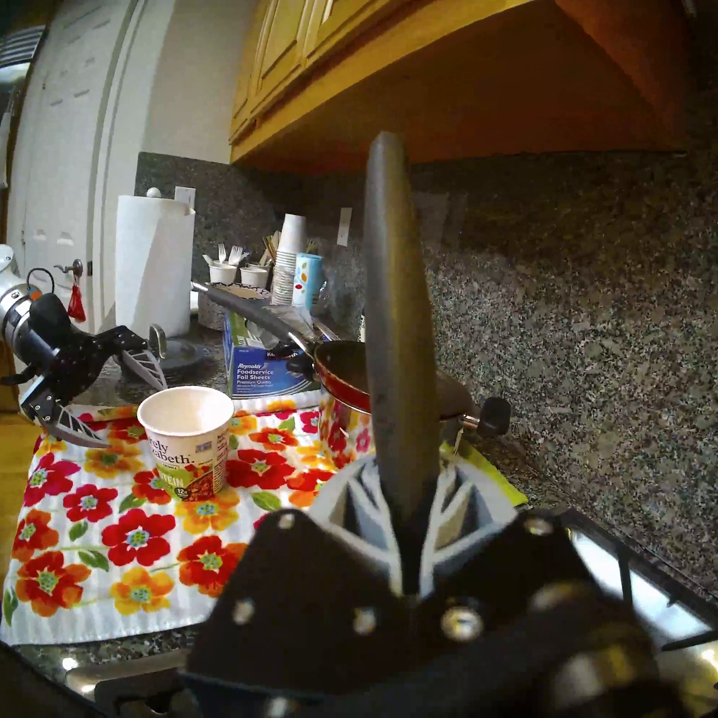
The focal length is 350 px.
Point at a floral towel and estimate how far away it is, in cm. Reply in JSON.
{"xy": [112, 559], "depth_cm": 24.2}
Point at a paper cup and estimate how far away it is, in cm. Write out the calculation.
Location: (186, 419)
Opposite edges: (173, 496), (189, 386)
Apparent size = √((189 − 173)² + (496 − 386)²) = 111 px
Physical size ≈ 11.4 cm
Depth = focal length × physical size ÷ apparent size = 350 × 11.4 ÷ 111 = 35.9 cm
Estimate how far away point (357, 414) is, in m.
0.379
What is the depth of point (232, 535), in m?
0.308
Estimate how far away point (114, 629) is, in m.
0.186
